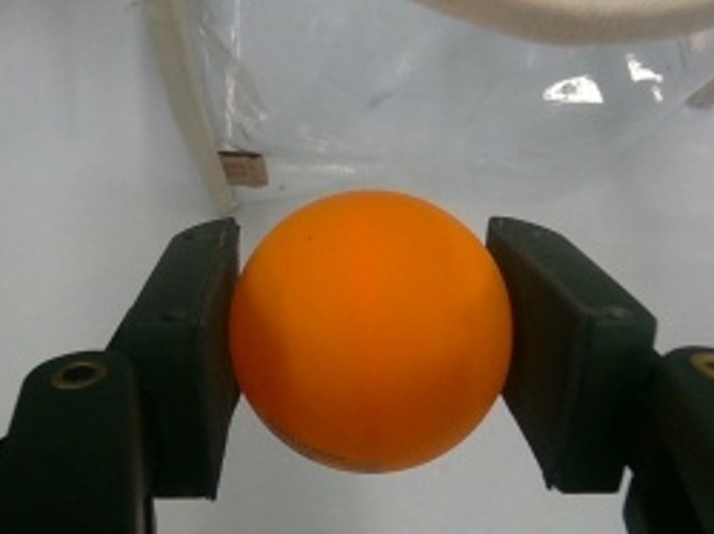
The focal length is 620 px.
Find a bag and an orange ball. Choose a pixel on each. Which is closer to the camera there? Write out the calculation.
Bag: at (372, 58), depth ≈ 30.1 cm
Orange ball: at (372, 321), depth ≈ 8.4 cm
Comparison: 8.4 < 30.1
Closer: orange ball
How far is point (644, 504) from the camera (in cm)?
7.3
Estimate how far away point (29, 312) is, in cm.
30.4
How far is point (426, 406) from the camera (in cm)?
8.4
